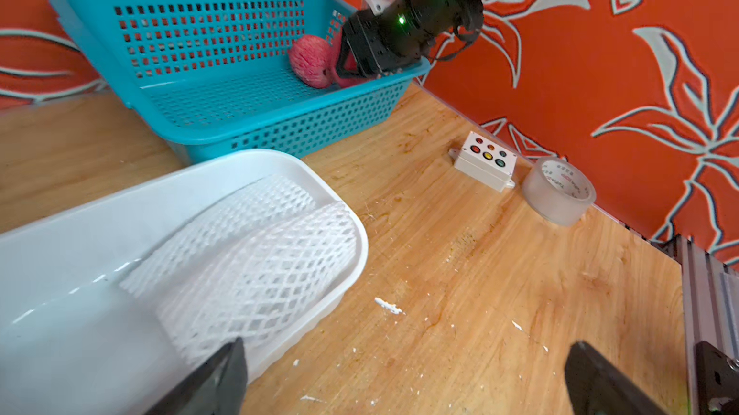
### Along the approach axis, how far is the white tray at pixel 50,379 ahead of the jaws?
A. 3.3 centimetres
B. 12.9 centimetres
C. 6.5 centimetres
C. 6.5 centimetres

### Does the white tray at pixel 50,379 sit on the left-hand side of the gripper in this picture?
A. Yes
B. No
A. Yes

